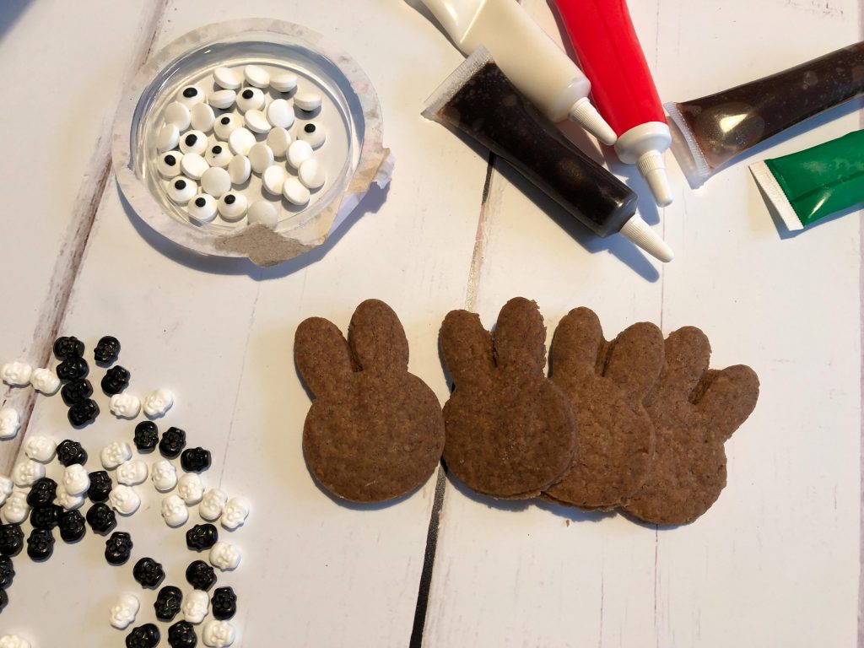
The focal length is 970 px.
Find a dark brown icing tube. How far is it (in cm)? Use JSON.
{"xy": [539, 151], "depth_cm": 29.8}
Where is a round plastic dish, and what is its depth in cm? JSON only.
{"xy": [334, 116], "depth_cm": 31.8}
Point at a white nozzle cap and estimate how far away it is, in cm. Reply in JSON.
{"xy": [656, 176], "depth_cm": 29.7}
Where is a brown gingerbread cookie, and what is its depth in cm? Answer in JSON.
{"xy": [504, 404], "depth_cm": 28.2}
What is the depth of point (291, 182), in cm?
30.4
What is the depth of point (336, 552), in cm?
28.9
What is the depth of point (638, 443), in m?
0.280
